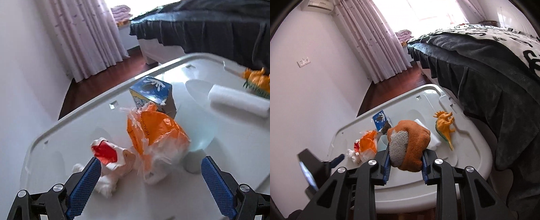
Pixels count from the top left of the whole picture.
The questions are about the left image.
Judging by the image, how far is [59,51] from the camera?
1702 mm

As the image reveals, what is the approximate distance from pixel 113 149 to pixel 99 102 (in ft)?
0.76

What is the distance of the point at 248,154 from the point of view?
13.8 centimetres

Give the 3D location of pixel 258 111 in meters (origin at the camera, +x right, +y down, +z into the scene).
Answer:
(0.187, -0.002, 0.159)

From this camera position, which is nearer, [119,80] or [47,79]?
[47,79]

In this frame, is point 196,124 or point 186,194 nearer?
point 186,194

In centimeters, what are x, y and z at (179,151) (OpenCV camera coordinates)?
(4.0, 3.7, 12.2)

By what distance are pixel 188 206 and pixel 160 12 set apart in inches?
37.53

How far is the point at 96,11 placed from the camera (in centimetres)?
154.5

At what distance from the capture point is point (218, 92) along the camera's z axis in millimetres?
223

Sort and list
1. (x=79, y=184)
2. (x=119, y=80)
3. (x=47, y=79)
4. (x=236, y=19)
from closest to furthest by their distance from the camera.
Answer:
(x=79, y=184) → (x=236, y=19) → (x=47, y=79) → (x=119, y=80)

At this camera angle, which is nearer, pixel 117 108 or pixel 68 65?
pixel 117 108

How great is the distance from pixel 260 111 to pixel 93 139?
0.31 meters

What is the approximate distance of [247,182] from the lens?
0.11 meters

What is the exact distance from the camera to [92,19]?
5.206 ft

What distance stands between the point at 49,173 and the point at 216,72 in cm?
46.0

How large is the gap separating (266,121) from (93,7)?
2070 mm

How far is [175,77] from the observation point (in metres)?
0.35

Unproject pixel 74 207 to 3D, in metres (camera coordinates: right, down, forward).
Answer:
(-0.035, 0.052, 0.061)

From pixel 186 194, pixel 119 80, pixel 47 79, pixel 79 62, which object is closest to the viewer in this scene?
pixel 186 194

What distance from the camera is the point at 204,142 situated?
0.18m

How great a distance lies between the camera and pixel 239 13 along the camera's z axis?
25.2 cm

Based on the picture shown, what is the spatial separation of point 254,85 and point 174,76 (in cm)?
20.6
